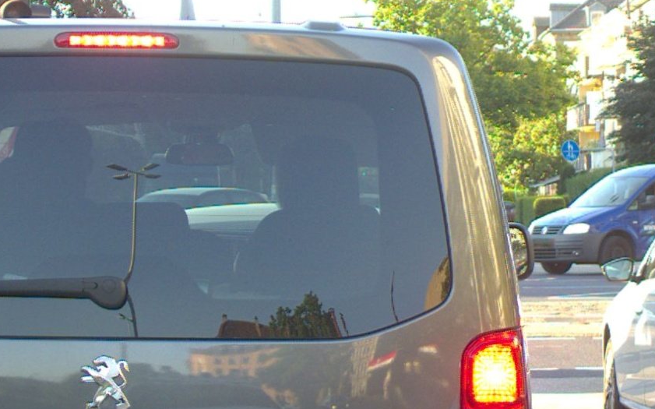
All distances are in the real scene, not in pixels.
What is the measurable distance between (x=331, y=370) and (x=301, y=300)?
0.17 m

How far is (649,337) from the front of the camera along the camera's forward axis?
15.7 metres

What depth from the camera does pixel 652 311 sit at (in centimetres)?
1545

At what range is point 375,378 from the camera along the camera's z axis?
216 inches

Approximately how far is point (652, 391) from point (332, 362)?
10.3 meters

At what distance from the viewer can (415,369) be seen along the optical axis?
552cm

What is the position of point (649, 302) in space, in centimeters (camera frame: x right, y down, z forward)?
(191, 58, 1581)

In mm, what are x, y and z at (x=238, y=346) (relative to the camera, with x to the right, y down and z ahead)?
(-181, 287, 5436)

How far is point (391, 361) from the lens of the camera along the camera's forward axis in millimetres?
5508

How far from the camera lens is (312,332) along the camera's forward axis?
217 inches

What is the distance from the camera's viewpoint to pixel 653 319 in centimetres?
1509

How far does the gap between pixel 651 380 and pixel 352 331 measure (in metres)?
10.3

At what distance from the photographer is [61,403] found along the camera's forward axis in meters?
5.48

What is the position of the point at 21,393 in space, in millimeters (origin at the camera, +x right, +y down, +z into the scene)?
(-630, 386, 5486)

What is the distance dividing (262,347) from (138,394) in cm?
28

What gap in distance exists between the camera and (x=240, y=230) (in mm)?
5464

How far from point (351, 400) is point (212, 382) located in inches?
11.4
